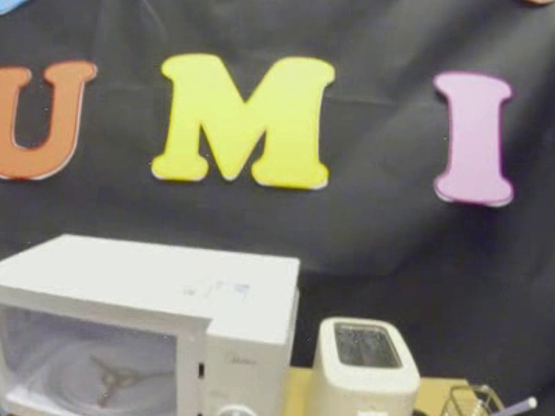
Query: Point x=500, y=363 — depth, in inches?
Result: 33.9 inches.
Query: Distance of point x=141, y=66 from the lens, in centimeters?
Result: 89.2 centimeters.
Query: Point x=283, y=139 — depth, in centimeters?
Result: 89.2 centimeters.
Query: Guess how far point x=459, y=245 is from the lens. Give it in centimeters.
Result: 86.0 centimeters.
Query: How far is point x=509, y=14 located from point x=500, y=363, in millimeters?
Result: 887 millimeters.
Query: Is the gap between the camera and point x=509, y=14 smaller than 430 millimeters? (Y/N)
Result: N.
